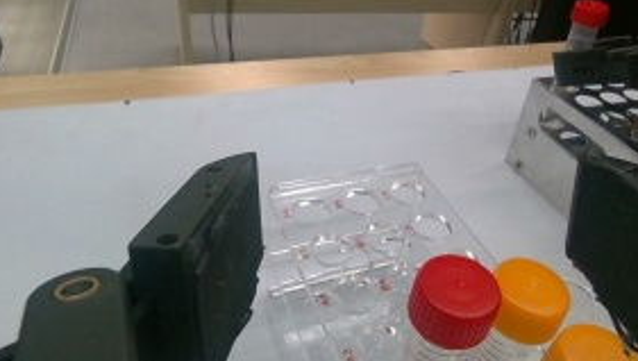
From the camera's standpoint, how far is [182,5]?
1.539 m

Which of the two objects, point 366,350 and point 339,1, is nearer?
point 366,350

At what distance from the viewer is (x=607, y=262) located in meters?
0.087

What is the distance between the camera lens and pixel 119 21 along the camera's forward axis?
233.8 cm

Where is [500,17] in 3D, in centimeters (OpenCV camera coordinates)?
(66.5, -59.7, 174.0)

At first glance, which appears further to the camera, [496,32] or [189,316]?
[496,32]

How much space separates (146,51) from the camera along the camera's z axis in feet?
6.918

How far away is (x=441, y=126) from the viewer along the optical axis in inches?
16.63

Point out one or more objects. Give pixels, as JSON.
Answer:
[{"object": "clear plastic rack", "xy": [350, 237]}]

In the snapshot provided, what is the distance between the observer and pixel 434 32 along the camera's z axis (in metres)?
2.346

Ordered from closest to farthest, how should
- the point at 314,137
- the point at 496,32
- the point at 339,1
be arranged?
the point at 314,137, the point at 339,1, the point at 496,32

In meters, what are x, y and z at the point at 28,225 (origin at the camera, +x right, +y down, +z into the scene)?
(-0.166, 0.026, 0.300)

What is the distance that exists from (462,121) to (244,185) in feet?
1.215

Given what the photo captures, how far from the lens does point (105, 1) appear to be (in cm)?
253.4

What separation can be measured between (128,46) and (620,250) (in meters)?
2.294

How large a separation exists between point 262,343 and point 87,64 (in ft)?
6.544

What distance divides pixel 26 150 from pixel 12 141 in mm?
16

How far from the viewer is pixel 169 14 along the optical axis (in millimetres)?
2450
